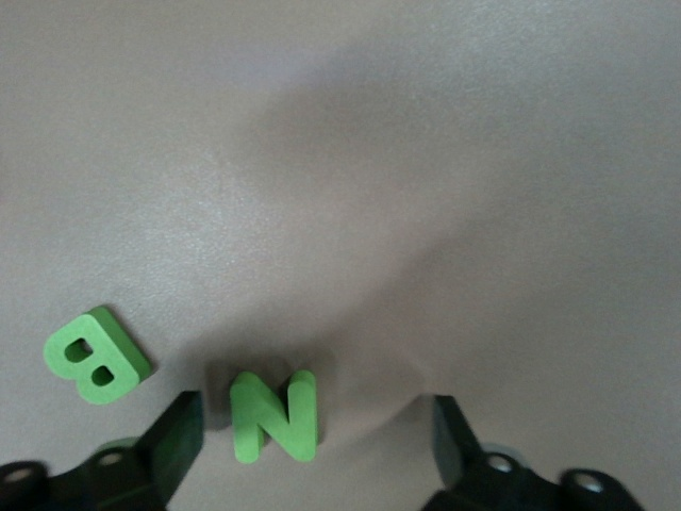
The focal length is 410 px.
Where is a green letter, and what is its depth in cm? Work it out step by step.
Pixel: (259, 410)
Edge pixels: (232, 418), (316, 415)
Size in pixels = √((316 - 232)² + (418 - 415)²) = 84 px
Actual size ≈ 2.9 cm
Depth = focal length × actual size / size in pixels = 410 × 2.9 / 84 = 14.2 cm
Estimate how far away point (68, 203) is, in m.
0.139
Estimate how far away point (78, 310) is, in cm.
14.5
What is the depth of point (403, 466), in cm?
15.8
